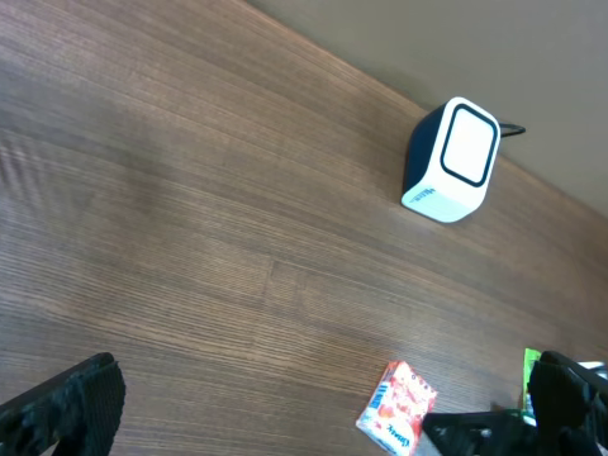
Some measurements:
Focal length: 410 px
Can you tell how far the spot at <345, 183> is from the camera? 463 mm
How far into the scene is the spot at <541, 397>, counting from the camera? 87 mm
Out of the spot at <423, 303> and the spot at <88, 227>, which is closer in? the spot at <88, 227>
